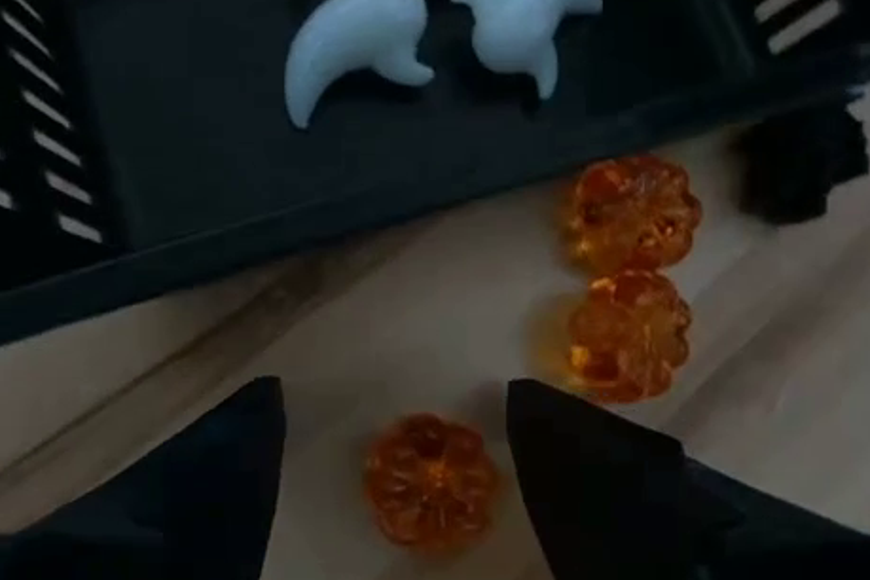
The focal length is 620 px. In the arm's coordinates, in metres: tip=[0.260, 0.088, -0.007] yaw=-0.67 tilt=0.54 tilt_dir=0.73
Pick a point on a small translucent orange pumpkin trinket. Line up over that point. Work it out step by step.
Small translucent orange pumpkin trinket: pixel (431, 471)
Going straight down, the gripper lands at: (406, 410)
Gap right in the picture ~ 0.004 m
Gap up in the picture ~ -0.010 m
Picture right, in the arm's axes = (cos(yaw), sin(yaw)) = (cos(-0.67), sin(-0.67)) = (0.784, -0.621)
Picture up, in the arm's axes = (-sin(yaw), cos(yaw)) = (0.621, 0.784)
Move = gap right * picture right + gap up * picture up = 0.004 * (0.784, -0.621) + (-0.010) * (0.621, 0.784) = (-0.003, -0.010) m
New position = tip + move = (0.260, 0.088) + (-0.003, -0.010) = (0.257, 0.078) m
Distance to move = sqrt((-0.003)**2 + (-0.010)**2) = 0.010 m
Lined up already (within 0.02 m)? 0.010 < 0.02, so yes
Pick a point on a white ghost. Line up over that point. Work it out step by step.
White ghost: pixel (359, 33)
Going straight down, the gripper lands at: (406, 410)
Gap right in the picture ~ -0.010 m
Gap up in the picture ~ 0.063 m
Picture right, in the arm's axes = (cos(yaw), sin(yaw)) = (cos(-0.67), sin(-0.67)) = (0.784, -0.621)
Picture up, in the arm's axes = (-sin(yaw), cos(yaw)) = (0.621, 0.784)
Move = gap right * picture right + gap up * picture up = -0.010 * (0.784, -0.621) + 0.063 * (0.621, 0.784) = (0.031, 0.056) m
New position = tip + move = (0.260, 0.088) + (0.031, 0.056) = (0.291, 0.144) m
Distance to move = sqrt(0.031**2 + 0.056**2) = 0.064 m
Lined up already (within 0.02 m)? 0.064 >= 0.02, so no
